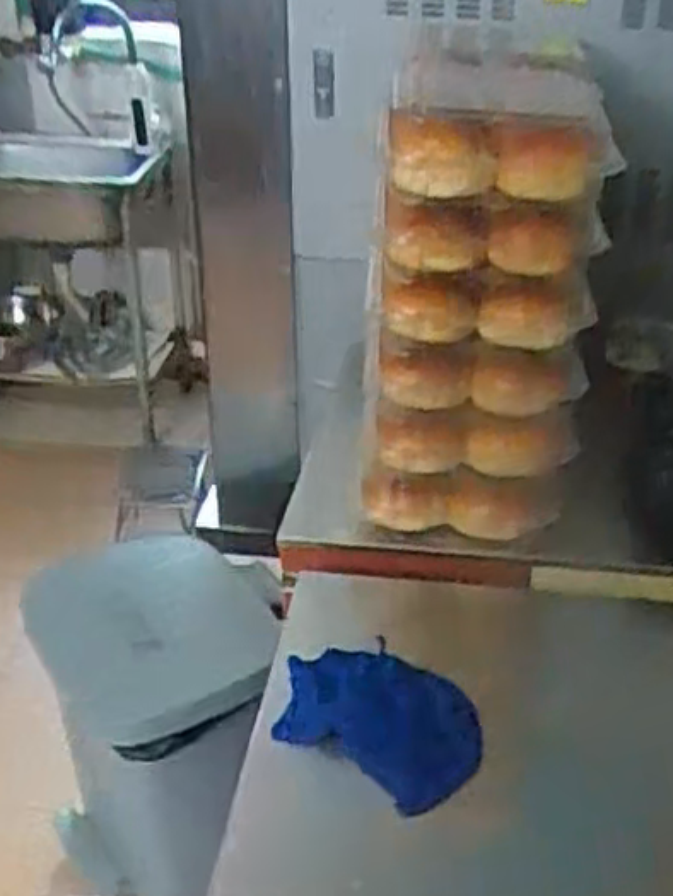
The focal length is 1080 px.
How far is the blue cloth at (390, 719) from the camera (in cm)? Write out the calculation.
Edges: (286, 659), (477, 771)
Physical size ≈ 19.7 cm
Apparent size = √((477 − 286)² + (771 − 659)²) = 221 px
Distance from the camera = focal length × physical size / apparent size = 1080 × 19.7 / 221 = 96.3 cm
